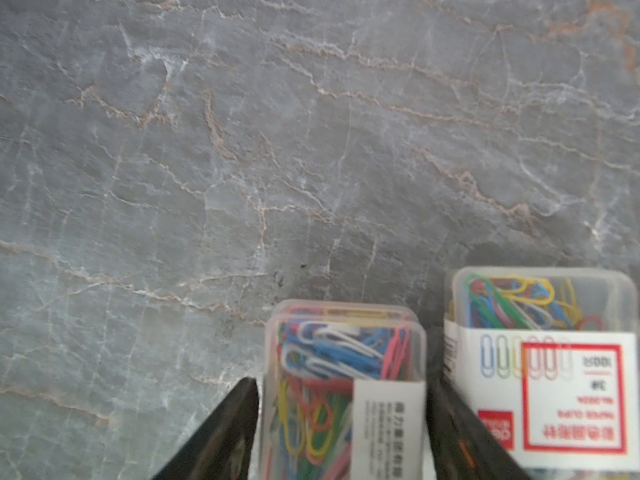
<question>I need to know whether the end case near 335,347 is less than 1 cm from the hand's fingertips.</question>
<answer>no</answer>
